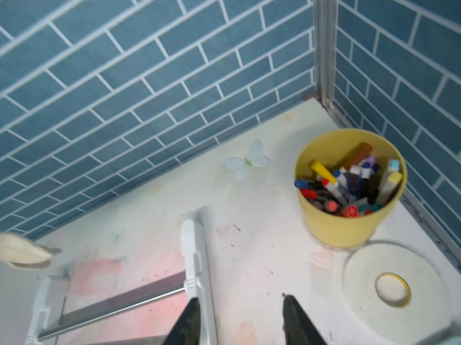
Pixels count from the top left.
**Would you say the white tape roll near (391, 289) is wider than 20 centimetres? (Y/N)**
N

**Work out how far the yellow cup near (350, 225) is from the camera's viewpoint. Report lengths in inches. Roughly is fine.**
Roughly 9 inches from the viewpoint.

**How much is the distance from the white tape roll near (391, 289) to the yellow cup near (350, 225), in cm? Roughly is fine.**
I get 15 centimetres.

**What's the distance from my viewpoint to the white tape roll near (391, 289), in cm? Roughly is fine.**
30 centimetres from the camera.

